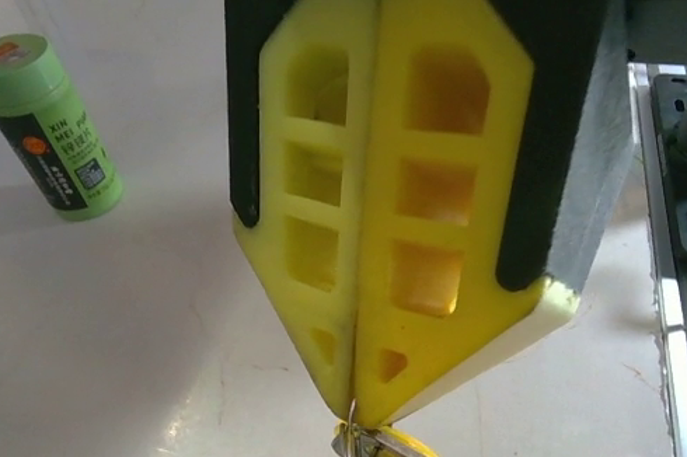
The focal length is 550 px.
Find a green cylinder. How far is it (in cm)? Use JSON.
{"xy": [16, 76], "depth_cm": 30.1}
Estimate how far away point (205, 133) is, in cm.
43.4
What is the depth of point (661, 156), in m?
0.380
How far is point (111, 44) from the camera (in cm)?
53.6
